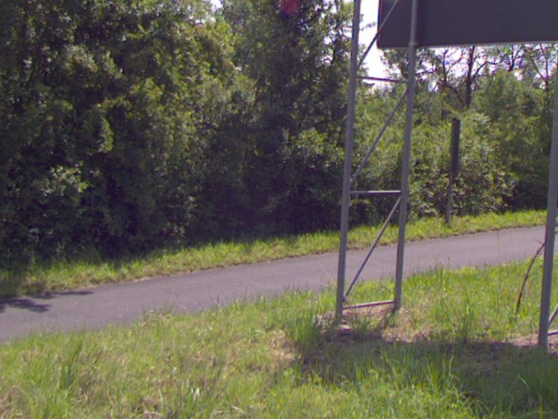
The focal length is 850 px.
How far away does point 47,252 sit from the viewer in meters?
11.5

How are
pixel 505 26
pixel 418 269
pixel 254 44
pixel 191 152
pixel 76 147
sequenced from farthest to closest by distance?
pixel 254 44 → pixel 191 152 → pixel 76 147 → pixel 418 269 → pixel 505 26

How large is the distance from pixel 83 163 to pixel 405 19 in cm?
591

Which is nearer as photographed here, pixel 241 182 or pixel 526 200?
pixel 241 182

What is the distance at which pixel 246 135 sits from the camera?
14162 mm

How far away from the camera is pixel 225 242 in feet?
41.8

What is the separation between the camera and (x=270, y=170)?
14.3 m

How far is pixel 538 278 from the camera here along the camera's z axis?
8604 millimetres

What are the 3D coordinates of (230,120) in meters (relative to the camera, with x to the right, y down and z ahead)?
(-0.81, -1.45, 14.20)

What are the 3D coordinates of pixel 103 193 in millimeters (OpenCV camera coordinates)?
(-2548, -226, 12280)

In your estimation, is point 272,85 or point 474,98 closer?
point 272,85

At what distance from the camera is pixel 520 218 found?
15.7 metres

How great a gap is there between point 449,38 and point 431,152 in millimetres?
10083

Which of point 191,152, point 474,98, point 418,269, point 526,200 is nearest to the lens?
point 418,269

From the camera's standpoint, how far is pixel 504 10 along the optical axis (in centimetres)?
693

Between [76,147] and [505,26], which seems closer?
[505,26]

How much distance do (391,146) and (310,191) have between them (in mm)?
2854

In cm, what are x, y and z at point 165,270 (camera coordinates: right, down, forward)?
(-152, 77, 1135)

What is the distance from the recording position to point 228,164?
1361 centimetres

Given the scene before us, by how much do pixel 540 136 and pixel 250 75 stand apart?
28.0 ft

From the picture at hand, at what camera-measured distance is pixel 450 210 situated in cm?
1570

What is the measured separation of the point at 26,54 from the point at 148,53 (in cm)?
183

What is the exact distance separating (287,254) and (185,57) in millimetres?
5011
